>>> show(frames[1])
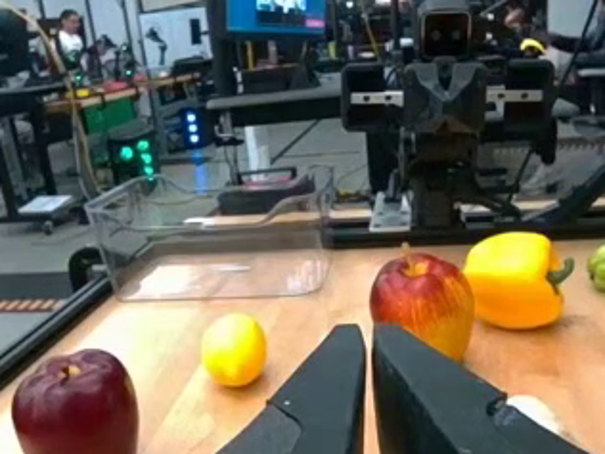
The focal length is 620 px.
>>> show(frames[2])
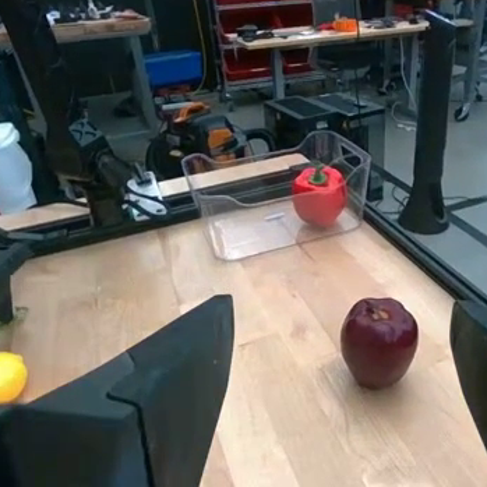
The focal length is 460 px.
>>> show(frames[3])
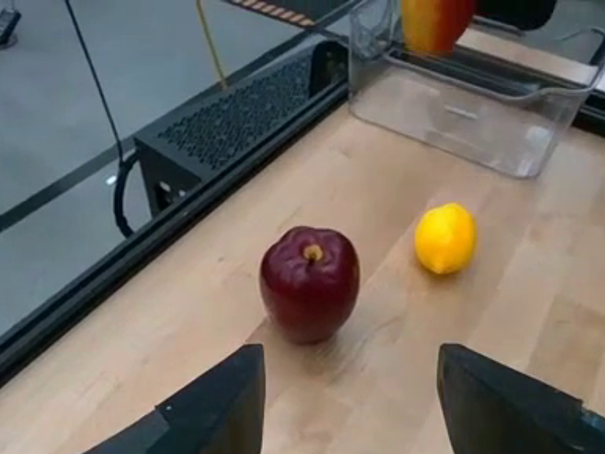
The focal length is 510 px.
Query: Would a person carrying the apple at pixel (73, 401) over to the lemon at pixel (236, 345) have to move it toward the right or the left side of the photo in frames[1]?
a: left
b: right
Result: b
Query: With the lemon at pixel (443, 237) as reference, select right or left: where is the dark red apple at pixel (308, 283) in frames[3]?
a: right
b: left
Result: b
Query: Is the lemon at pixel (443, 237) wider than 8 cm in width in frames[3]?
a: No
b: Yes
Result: a
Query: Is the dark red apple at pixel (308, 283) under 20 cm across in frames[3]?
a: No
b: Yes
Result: b
